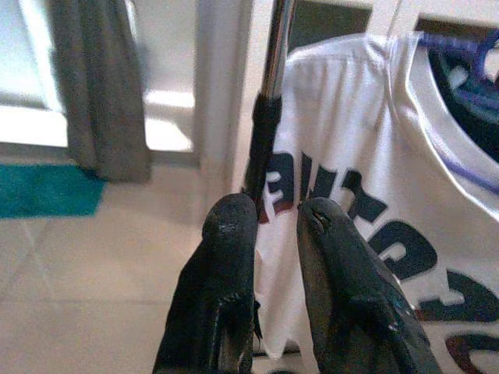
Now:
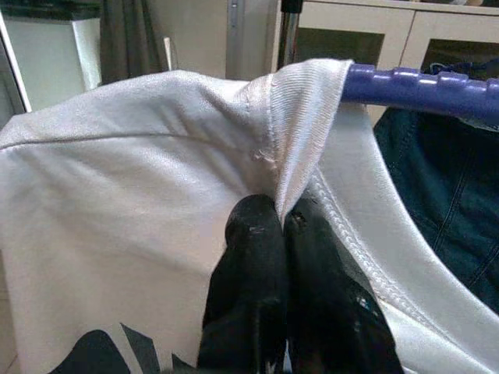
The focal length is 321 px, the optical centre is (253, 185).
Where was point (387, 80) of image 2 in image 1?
moved
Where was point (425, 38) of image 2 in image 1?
[415, 15]
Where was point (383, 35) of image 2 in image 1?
[372, 8]
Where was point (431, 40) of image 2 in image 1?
[421, 17]
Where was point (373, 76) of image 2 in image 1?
moved
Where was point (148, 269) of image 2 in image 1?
out of view
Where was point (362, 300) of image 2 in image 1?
on the gripper
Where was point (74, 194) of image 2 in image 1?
out of view
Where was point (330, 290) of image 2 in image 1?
on the gripper
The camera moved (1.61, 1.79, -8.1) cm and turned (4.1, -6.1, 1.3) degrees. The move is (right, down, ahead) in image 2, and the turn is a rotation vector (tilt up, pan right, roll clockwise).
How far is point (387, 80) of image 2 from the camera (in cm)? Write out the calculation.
In image 1: it moved, so can't triangulate
Estimated depth ≈ 8.0 cm
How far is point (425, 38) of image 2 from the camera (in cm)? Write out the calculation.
In image 1: (415, 15)
Lens distortion: small
Corrected for the turn = (415, 15) rotated by (-4.1, 6.1, -1.3) degrees = (450, 30)
Shift in x = 450 − 425 = 25 px
Pixels from centre = 450 − 253 = 197 px
Depth = (focal length × move right − pixels from centre × move ahead) ÷ shift = (321 × 1.61 − 197 × (-8.1)) ÷ 25 = (516.81 − (-1595.7)) ÷ 25 = 2112.51 ÷ 25 = 84.5 cm
